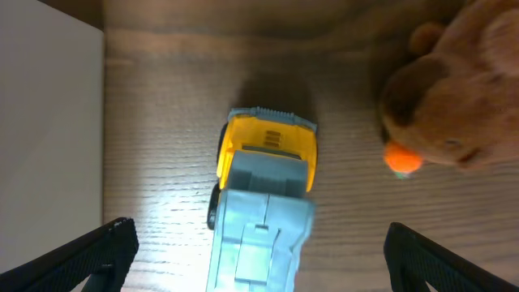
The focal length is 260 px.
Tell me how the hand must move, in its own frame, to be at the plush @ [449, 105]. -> Right 9.6 cm; up 3.5 cm; forward 5.6 cm.
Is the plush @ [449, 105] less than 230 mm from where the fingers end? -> Yes
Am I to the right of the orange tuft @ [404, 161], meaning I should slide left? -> No
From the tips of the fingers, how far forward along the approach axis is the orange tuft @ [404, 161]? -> 7.3 cm.
